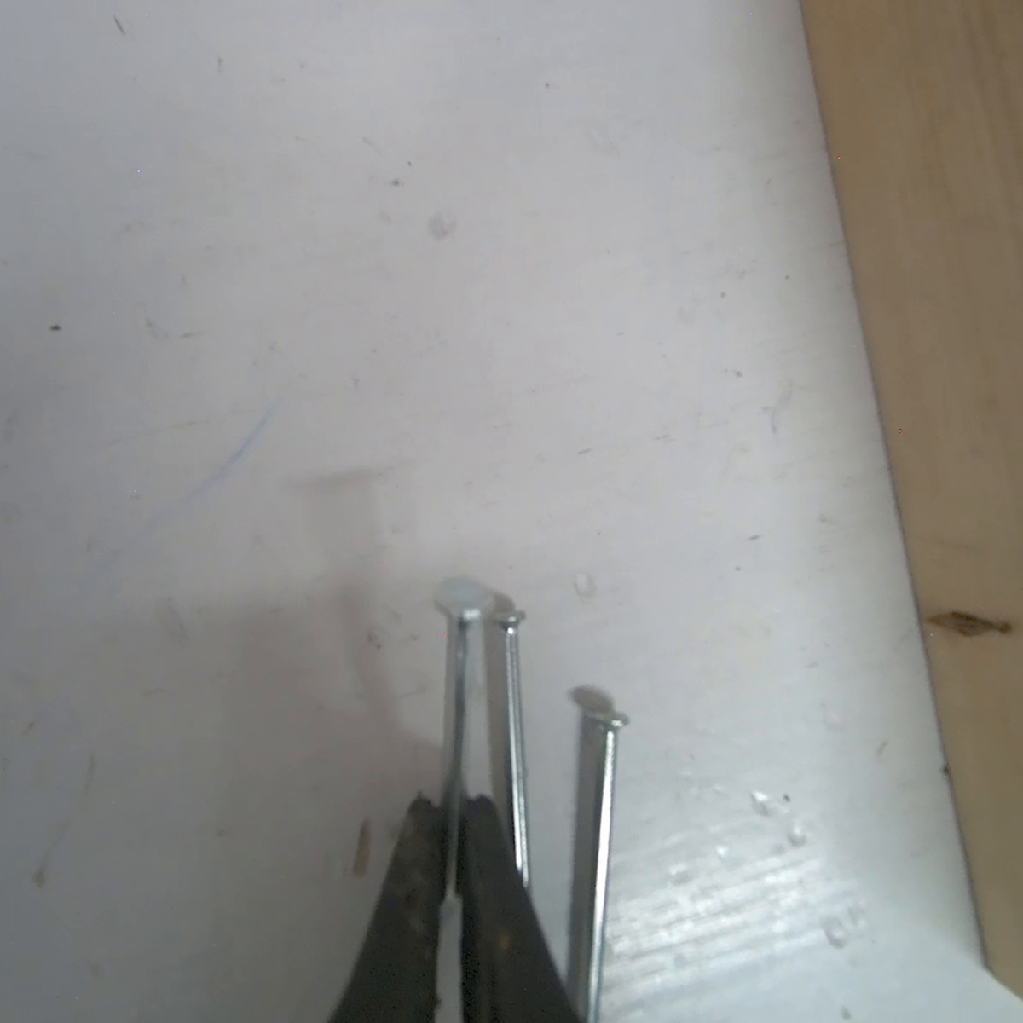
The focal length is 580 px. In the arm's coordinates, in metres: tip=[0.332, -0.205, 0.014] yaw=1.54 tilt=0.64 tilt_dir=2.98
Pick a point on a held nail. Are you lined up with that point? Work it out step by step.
Held nail: pixel (457, 691)
Where the gripper would land if lowered vertically: (446, 818)
Offset right in the picture ≈ 0.001 m
Offset up in the picture ≈ 0.020 m
Picture right, in the arm's axes = (cos(yaw), sin(yaw)) = (cos(1.54), sin(1.54)) = (0.031, 1.000)
Picture up, in the arm's axes = (-sin(yaw), cos(yaw)) = (-1.000, 0.031)
Move = offset right × picture right + offset up × picture up = 0.001 × (0.031, 1.000) + 0.020 × (-1.000, 0.031) = (-0.020, 0.002) m
Target = tip + move = (0.332, -0.205) + (-0.020, 0.002) = (0.312, -0.203) m
Length of the move = √((-0.020)² + 0.002²) = 0.02010 m
Lined up (within 0.02 m)? 0.02010 ≥ 0.02, so no
